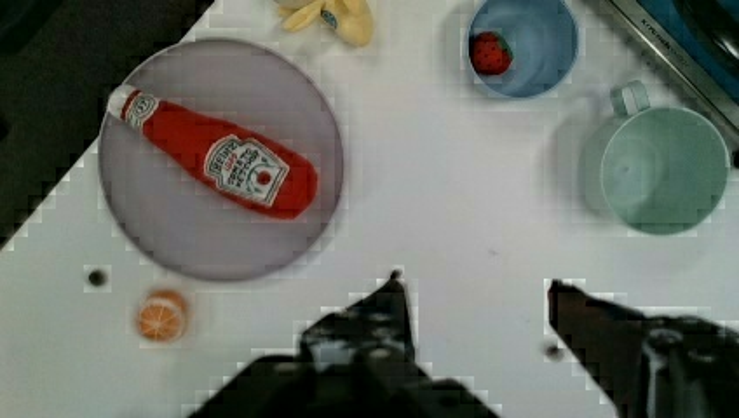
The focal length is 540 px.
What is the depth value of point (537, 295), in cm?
roughly 57.0 cm

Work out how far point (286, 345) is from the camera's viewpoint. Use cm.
roughly 56.9 cm

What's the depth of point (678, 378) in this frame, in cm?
roughly 11.4 cm

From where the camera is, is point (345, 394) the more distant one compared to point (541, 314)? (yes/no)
no

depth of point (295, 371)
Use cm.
roughly 10.1 cm

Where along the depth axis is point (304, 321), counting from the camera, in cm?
roughly 56.8 cm

